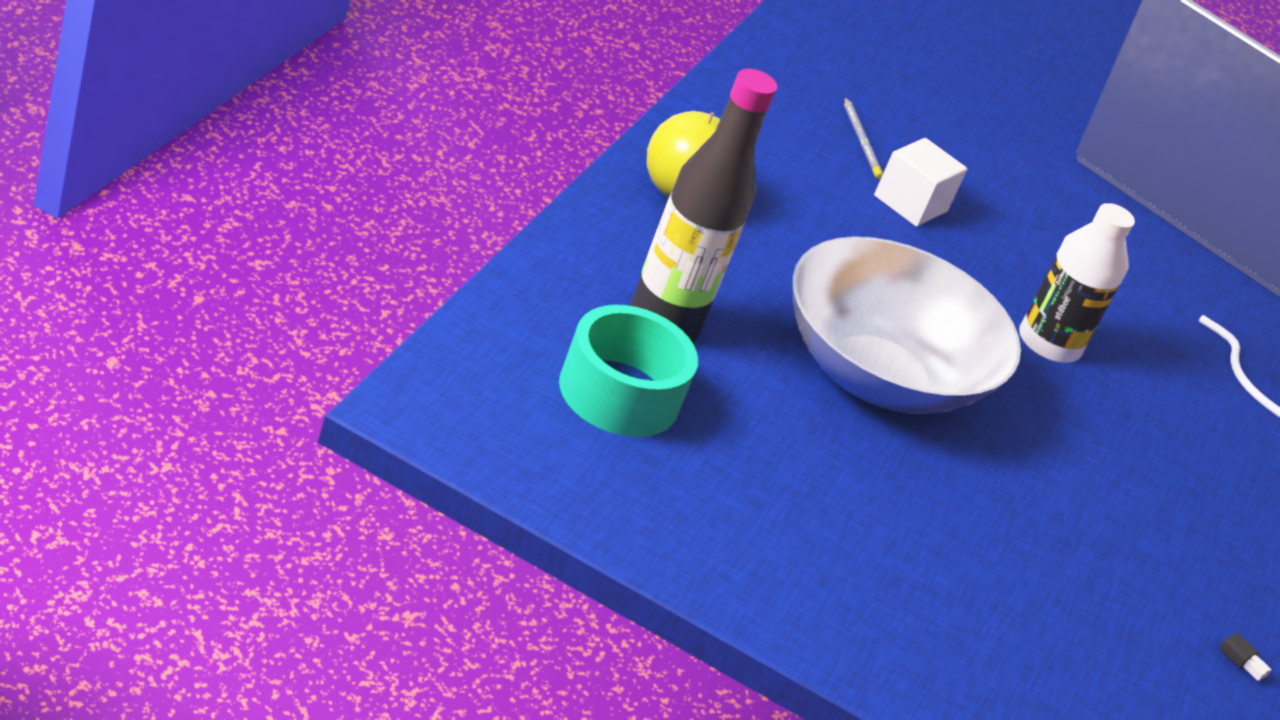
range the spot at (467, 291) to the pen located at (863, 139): 0.5 m
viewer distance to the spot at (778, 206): 2.0 m
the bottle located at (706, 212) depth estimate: 1.7 m
